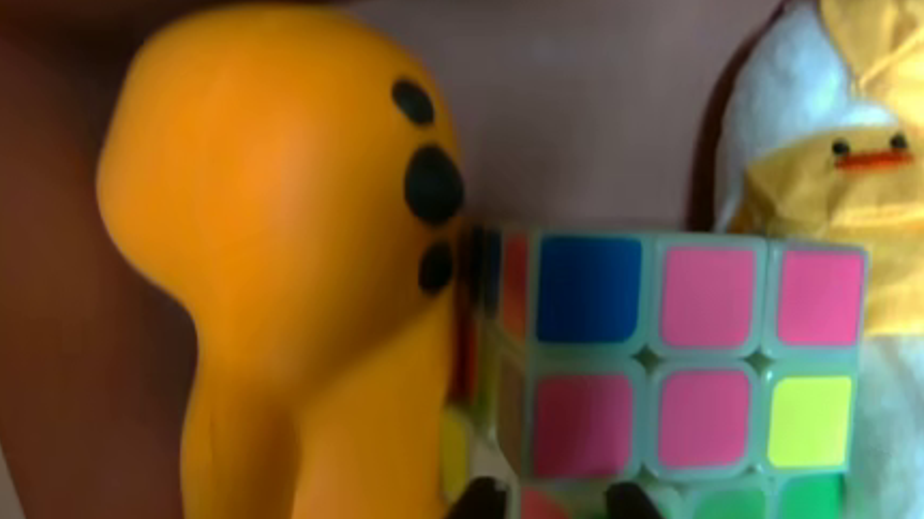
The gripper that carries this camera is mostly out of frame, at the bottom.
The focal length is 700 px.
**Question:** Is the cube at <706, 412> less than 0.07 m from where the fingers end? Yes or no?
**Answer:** Yes.

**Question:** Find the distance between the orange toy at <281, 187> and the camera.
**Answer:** 0.110 m.

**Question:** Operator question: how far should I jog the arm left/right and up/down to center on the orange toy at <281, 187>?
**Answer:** Left by 0.043 m, up by 0.034 m.

